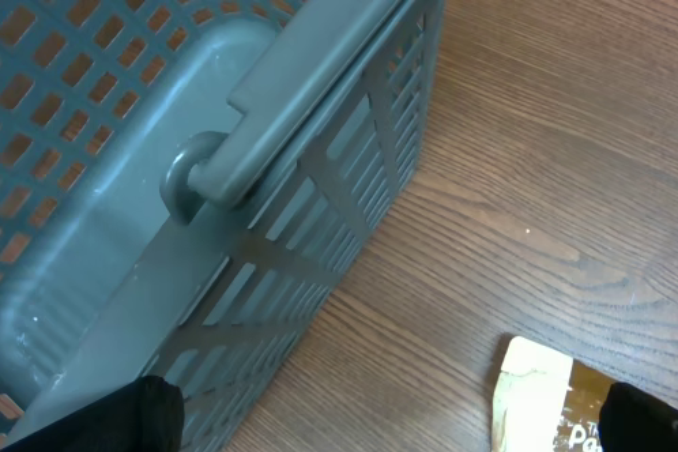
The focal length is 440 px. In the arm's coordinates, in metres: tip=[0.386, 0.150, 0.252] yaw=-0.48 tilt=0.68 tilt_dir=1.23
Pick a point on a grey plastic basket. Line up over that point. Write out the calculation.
Grey plastic basket: pixel (89, 164)
Where the gripper would land: (420, 360)
Error right in the picture ≈ -0.277 m
Error up in the picture ≈ 0.159 m
Picture right, in the arm's axes = (cos(yaw), sin(yaw)) = (cos(-0.48), sin(-0.48)) = (0.887, -0.462)
Picture up, in the arm's axes = (-sin(yaw), cos(yaw)) = (0.462, 0.887)
Move = error right * picture right + error up * picture up = -0.277 * (0.887, -0.462) + 0.159 * (0.462, 0.887) = (-0.172, 0.269) m
New position = tip + move = (0.386, 0.150) + (-0.172, 0.269) = (0.214, 0.419) m
Length of the move = sqrt((-0.172)^2 + 0.269^2) = 0.319 m
Lined up already (within 0.02 m)? 0.319 >= 0.02, so no
